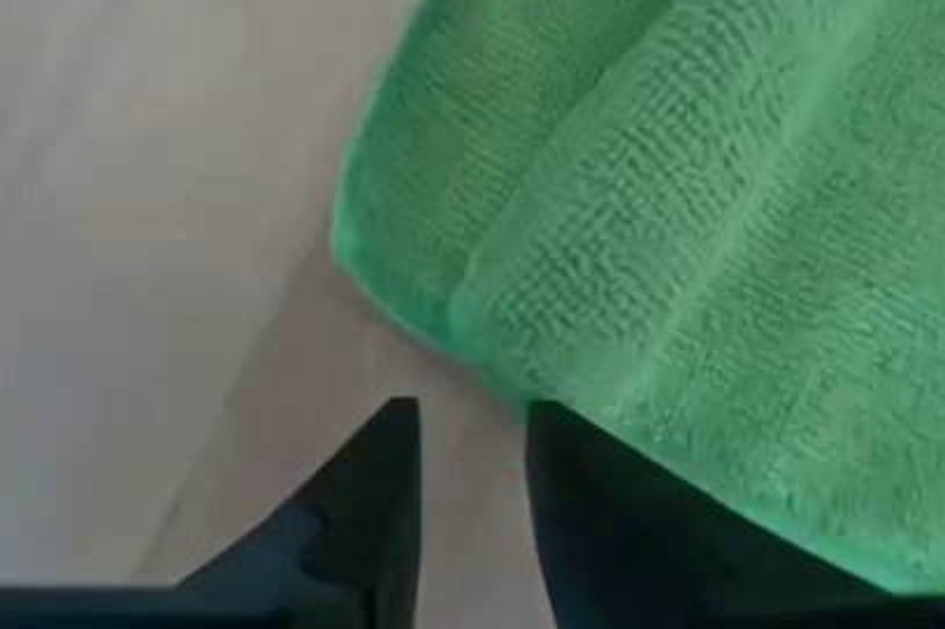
| fingertip offset to the towel at (x=739, y=186) | 0.046m to the right; 0.034m up; 0.023m forward |
